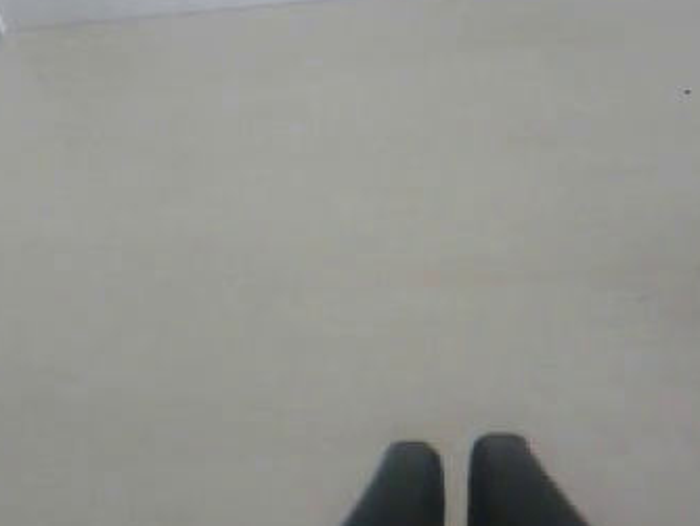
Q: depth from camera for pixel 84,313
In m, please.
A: around 0.437 m
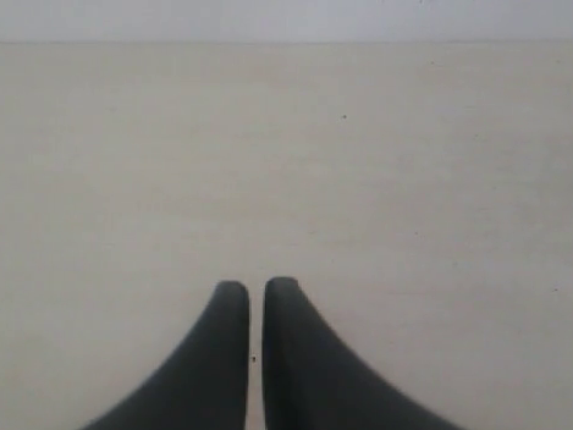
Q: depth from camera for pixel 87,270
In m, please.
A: around 0.364 m
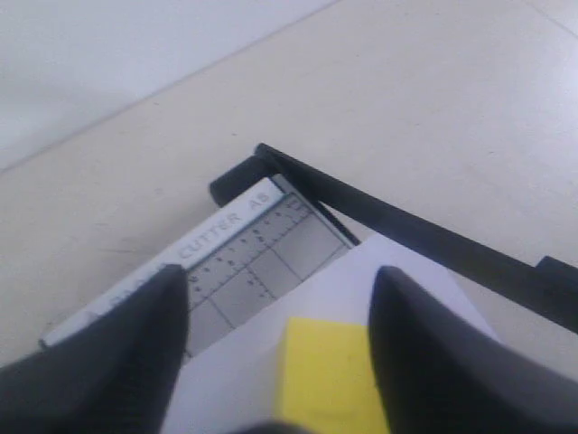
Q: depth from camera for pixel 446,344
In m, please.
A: around 0.082 m
